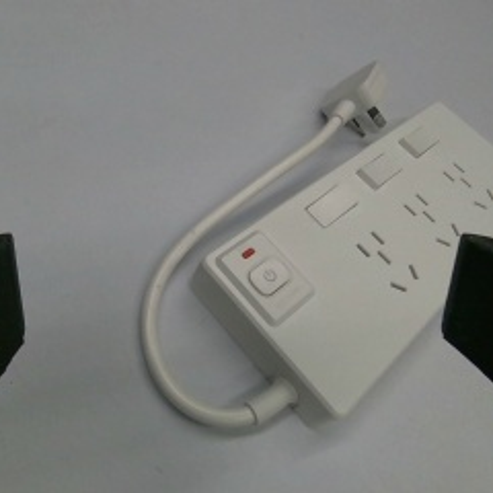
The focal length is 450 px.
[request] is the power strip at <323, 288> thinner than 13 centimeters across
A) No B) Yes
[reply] B
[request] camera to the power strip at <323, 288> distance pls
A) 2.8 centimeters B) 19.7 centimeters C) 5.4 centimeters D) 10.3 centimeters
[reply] B
